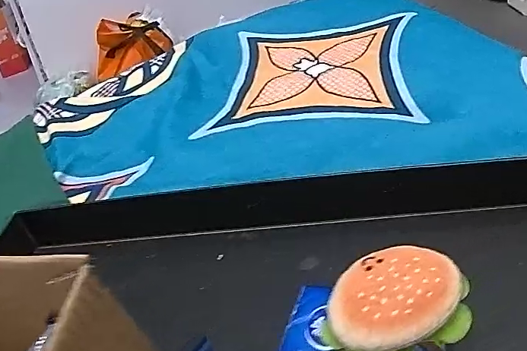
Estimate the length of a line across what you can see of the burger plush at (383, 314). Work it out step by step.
Real size ≈ 6.1 cm
Edges: (331, 346), (459, 269)
Apparent size = √((459 − 331)² + (346 − 269)²) = 149 px
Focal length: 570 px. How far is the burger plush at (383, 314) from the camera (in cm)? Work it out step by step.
Depth = focal length × real size / apparent size = 570 × 6.1 / 149 = 23.3 cm
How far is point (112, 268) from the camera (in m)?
0.35
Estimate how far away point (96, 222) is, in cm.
36.3
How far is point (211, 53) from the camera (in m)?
0.55
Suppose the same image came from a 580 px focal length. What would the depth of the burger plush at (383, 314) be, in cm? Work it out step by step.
Depth = focal length × real size / apparent size = 580 × 6.1 / 149 = 23.7 cm
